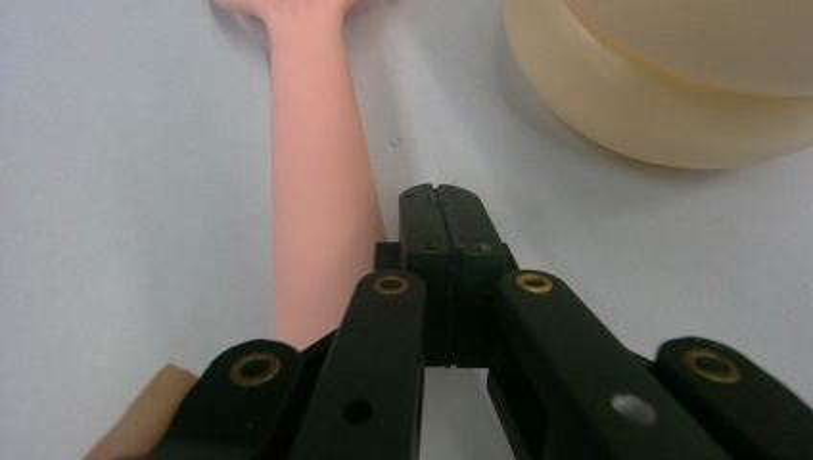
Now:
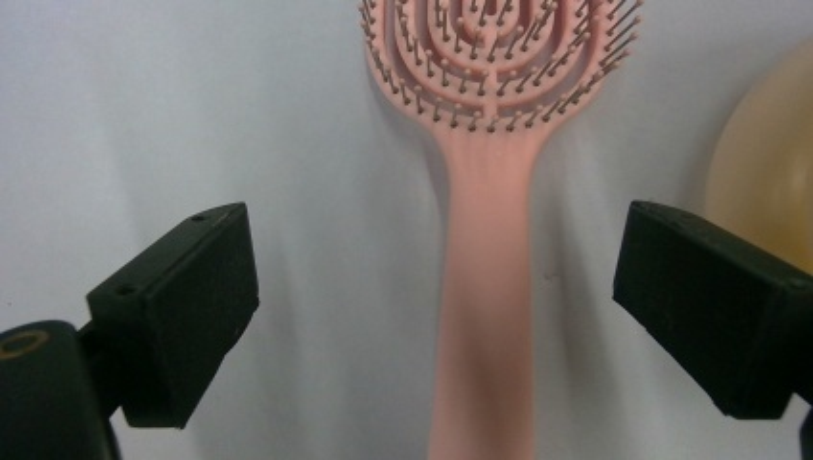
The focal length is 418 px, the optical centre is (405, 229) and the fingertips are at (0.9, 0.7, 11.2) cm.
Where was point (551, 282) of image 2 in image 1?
[396, 149]
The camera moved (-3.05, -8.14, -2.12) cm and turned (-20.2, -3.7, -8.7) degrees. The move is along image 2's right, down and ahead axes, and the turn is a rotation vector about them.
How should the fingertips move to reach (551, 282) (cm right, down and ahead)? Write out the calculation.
Match in image 1: (396, 149)
Lens distortion: small
Corrected for the turn = (396, 149) rotated by (20.2, 3.7, 8.7) degrees = (450, -21)
Shift in y = -21 − 282 = -303 px
Pixels from centre = -21 − 229 = -250 px
Depth = (focal length × move down − pixels from centre × move ahead) ÷ shift = (418 × (-8.14) − (-250) × (-2.12)) ÷ (-303) = (-3402.52 − 530) ÷ (-303) = -3932.52 ÷ (-303) = 13.0 cm
Right of the camera = (x − centre x) × depth ÷ focal length = (551 − 405) × 13.0 ÷ 418 = 4.5 cm
Down from the camera = (y − centre y) × depth ÷ focal length = (282 − 229) × 13.0 ÷ 418 = 1.6 cm
From the fingertips = (right, down, depth) − fingertips = (4.5, 1.6, 13.0) − (0.9, 0.7, 11.2) = (3.6, 0.9, 1.8) cm
Would the fingertips close on that exact spot? maybe
